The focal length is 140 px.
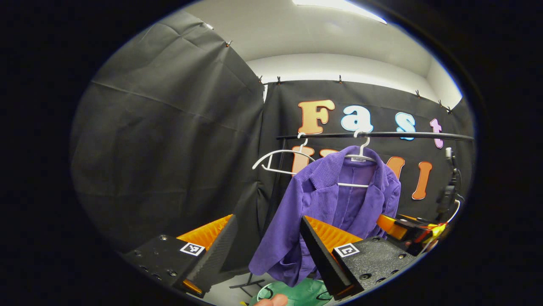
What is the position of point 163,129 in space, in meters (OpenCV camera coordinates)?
(-0.413, -0.110, 0.393)

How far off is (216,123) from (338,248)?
2.483 feet

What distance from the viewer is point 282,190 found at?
3.134 feet

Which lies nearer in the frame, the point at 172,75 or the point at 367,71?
the point at 172,75

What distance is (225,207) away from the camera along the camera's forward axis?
759 mm

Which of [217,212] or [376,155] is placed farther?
[217,212]

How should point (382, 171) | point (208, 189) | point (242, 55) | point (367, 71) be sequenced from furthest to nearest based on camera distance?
point (242, 55) → point (367, 71) → point (208, 189) → point (382, 171)

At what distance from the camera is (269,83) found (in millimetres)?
1249

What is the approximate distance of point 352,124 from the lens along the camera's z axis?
0.827 m

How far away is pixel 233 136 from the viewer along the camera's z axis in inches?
32.96

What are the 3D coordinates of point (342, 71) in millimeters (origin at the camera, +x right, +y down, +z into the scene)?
(1064, -1405, 1434)

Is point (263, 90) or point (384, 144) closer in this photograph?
point (384, 144)

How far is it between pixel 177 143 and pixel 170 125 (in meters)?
0.090

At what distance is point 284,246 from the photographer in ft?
1.061

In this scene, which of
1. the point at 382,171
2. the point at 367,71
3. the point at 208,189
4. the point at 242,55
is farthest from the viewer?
the point at 242,55

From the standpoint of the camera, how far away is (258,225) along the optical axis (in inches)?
40.16

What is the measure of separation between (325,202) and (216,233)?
297 millimetres

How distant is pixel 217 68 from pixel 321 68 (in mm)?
1751

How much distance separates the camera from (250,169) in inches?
40.76

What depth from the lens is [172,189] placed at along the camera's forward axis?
43.1cm

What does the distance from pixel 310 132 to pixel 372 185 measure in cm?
70.3

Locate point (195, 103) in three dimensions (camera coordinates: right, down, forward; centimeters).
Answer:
(-35.5, -27.4, 52.0)

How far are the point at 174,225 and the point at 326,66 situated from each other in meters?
2.599
